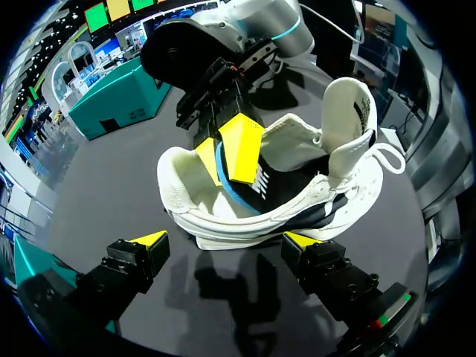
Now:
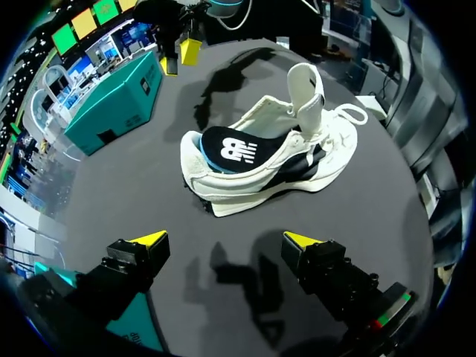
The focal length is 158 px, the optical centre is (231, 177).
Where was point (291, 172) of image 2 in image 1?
[302, 222]
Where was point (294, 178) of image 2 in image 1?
[303, 226]
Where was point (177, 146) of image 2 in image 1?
hidden
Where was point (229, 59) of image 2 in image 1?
hidden
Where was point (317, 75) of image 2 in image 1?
[371, 101]
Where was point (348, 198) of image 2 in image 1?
[357, 251]
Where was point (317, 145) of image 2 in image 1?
[341, 193]
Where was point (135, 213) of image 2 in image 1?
[117, 219]
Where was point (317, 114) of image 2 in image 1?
[356, 157]
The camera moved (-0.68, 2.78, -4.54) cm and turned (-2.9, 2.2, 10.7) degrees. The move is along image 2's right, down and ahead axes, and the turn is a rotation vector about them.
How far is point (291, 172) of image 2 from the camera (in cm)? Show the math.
Match in image 1: (302, 222)
Lens distortion: too large to triangulate
Estimated depth ≈ 17.0 cm
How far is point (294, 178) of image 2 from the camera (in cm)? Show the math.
Match in image 1: (303, 226)
Lens distortion: too large to triangulate
Estimated depth ≈ 19.1 cm
